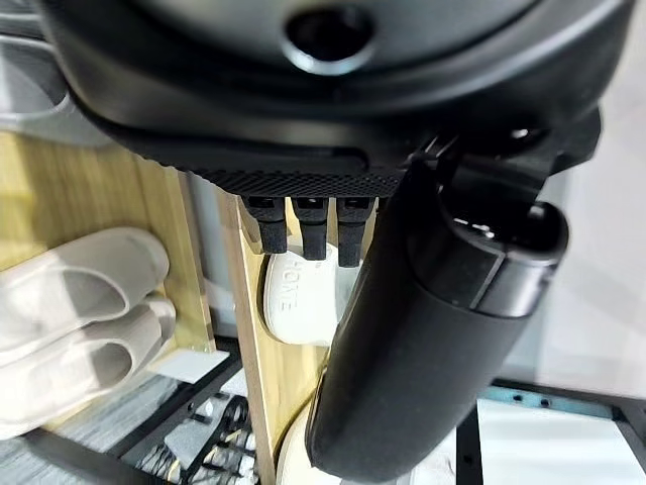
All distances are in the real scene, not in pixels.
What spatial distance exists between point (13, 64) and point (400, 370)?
466mm

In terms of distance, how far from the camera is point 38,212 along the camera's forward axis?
0.356m

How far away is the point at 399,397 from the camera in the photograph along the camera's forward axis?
64mm

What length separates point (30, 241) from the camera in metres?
0.349

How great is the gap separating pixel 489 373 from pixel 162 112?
0.074 m

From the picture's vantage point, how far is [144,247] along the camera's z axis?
43.8 centimetres

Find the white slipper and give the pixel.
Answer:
(297, 288)

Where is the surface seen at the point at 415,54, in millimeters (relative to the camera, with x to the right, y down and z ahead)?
(10, -25, 39)

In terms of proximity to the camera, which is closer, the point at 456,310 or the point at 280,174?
the point at 456,310

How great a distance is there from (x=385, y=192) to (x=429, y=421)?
0.054 metres

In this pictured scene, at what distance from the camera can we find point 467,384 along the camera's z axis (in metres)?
0.060

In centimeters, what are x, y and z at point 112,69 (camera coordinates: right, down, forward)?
(-3.1, -2.6, 4.2)

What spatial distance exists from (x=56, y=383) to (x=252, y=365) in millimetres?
300

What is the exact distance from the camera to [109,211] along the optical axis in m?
0.433

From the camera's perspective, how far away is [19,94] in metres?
0.306

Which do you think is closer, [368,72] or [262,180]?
[368,72]

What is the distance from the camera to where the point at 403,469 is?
80 millimetres

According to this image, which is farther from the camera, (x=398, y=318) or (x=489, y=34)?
(x=398, y=318)
